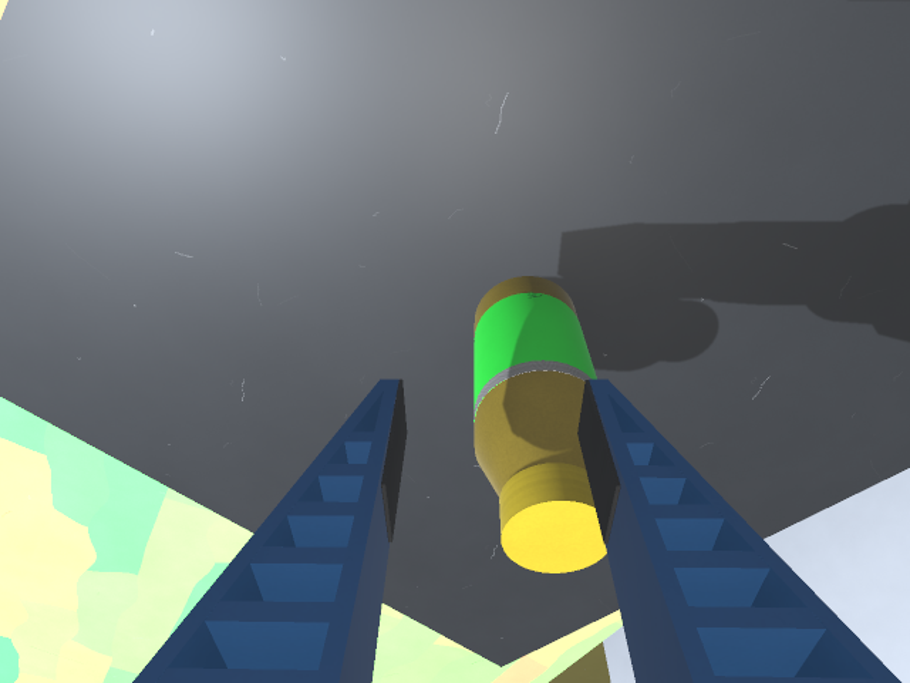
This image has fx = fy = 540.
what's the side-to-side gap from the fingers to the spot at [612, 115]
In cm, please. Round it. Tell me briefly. Close to 4 centimetres right.
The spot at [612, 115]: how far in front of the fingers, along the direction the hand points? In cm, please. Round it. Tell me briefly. Still 10 centimetres.
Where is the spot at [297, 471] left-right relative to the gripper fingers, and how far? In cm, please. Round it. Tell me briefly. Approximately 10 centimetres left.
